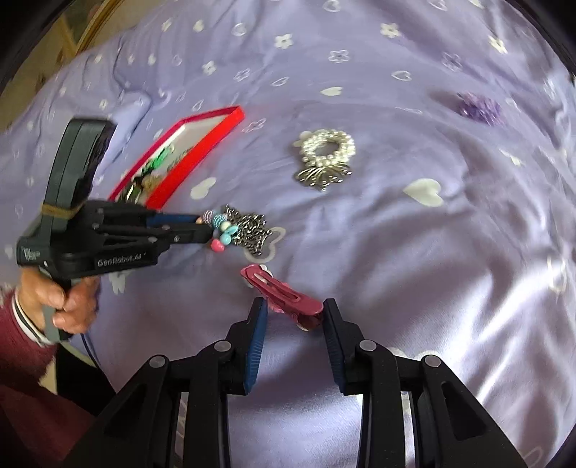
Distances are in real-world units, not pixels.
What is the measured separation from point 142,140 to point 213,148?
0.419 meters

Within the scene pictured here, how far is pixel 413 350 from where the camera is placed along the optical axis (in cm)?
9.1

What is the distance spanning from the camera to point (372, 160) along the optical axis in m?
0.193

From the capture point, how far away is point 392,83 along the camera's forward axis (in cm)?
27.3

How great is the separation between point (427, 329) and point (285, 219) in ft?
0.440

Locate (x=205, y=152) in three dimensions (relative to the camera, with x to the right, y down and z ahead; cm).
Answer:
(-13.8, -15.2, 31.6)

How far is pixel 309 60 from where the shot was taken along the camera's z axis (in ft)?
1.180

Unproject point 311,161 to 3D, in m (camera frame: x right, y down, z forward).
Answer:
(0.020, -0.085, 0.210)

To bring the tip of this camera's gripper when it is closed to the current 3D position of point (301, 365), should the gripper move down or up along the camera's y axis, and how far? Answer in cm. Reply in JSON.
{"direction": "down", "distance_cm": 2.5}

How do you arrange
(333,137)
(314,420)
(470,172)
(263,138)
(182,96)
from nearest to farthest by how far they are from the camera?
(314,420), (470,172), (333,137), (263,138), (182,96)

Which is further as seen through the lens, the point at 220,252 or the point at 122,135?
the point at 122,135

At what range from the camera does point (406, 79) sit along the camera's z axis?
10.59 inches

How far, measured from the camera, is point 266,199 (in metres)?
0.206

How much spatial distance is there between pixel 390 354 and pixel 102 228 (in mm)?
189

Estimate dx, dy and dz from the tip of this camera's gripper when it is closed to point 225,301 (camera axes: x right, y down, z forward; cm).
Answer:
(-4.6, 0.0, 1.3)

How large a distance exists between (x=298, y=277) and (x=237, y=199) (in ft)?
0.379

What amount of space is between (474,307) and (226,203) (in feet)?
0.754

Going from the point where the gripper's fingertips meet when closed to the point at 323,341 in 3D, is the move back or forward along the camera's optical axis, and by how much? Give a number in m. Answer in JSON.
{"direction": "back", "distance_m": 0.021}

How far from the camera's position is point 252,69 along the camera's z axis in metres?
0.417

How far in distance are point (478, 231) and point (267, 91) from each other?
17.08 inches

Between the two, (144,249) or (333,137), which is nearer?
(144,249)

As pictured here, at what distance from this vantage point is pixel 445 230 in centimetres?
13.0

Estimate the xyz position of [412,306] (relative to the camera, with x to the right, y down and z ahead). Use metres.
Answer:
(0.066, 0.033, 0.106)

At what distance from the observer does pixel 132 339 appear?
0.453 ft

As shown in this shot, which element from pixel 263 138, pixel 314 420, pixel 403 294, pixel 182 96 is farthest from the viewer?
pixel 182 96

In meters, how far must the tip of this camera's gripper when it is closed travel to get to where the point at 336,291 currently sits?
0.028

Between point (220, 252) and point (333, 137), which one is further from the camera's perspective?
point (333, 137)
